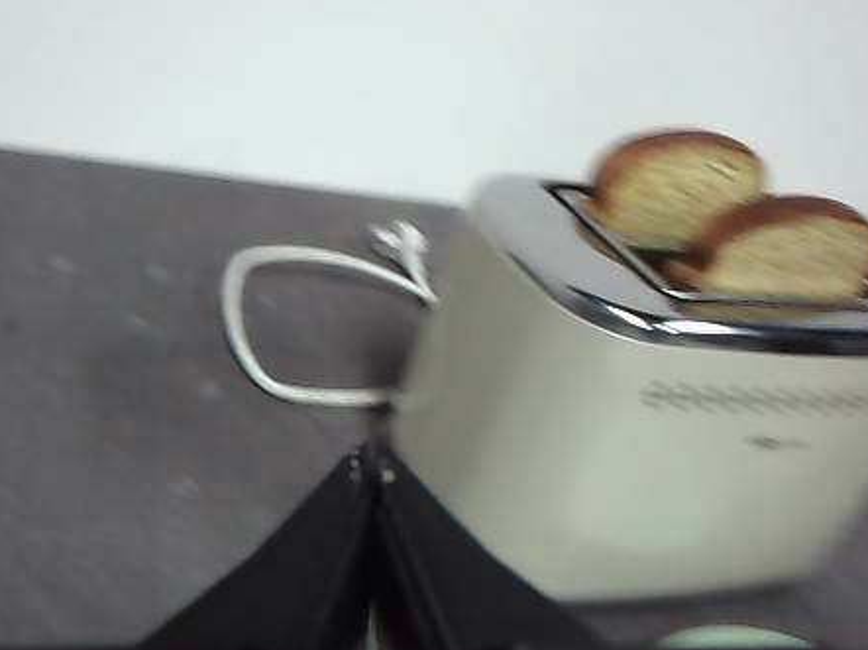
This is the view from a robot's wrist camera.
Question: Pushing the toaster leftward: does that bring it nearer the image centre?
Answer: Yes

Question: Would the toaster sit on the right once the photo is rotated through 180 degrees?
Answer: No

